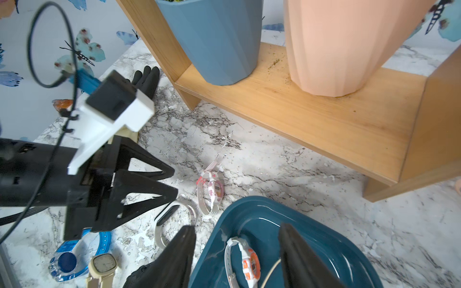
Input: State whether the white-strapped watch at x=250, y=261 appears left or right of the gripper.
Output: Right
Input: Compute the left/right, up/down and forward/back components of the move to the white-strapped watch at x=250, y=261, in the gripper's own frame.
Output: Right: 0.022 m, down: 0.119 m, forward: 0.052 m
